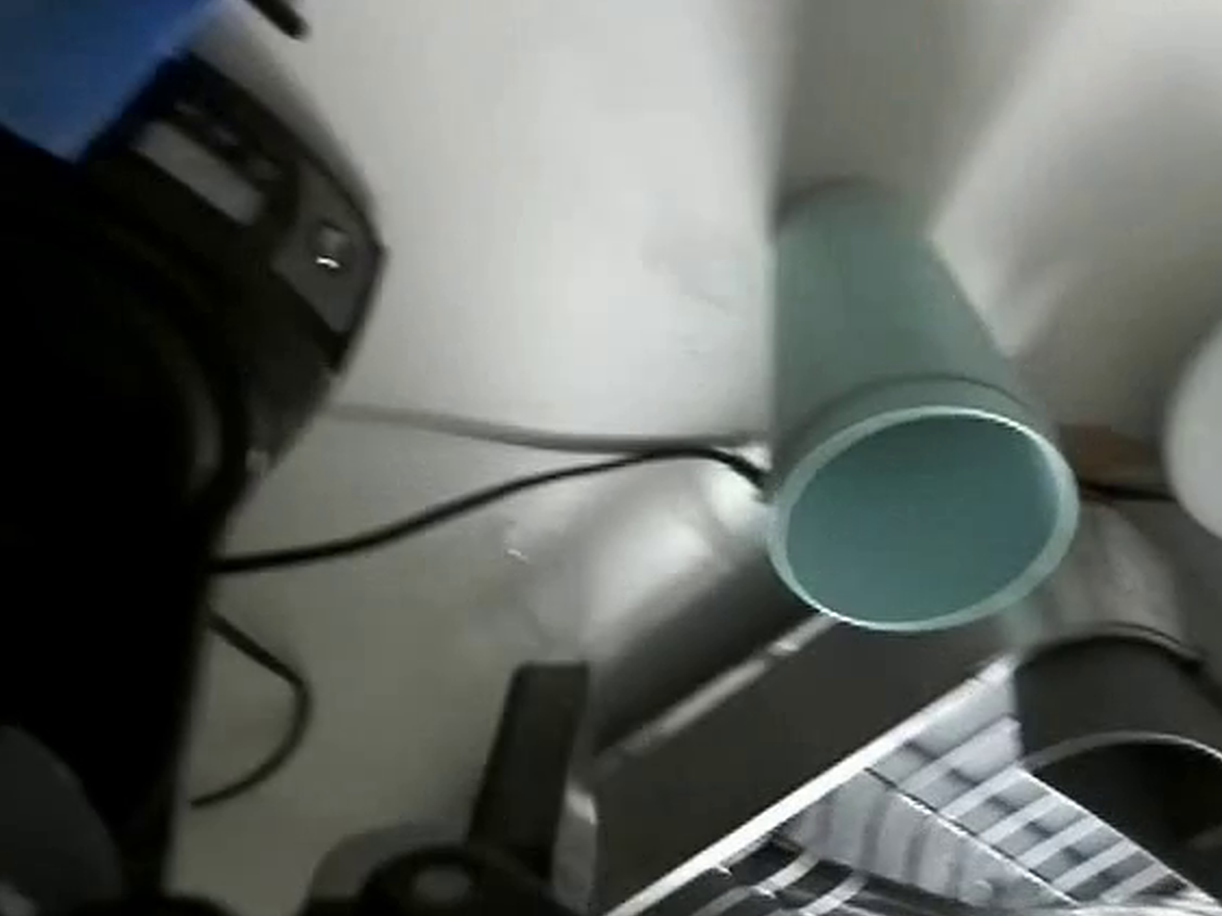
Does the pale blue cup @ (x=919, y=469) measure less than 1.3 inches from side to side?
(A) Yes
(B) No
B
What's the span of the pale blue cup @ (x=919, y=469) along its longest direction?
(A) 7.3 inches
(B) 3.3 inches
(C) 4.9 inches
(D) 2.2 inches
C
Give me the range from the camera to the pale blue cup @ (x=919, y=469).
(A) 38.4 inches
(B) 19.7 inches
B
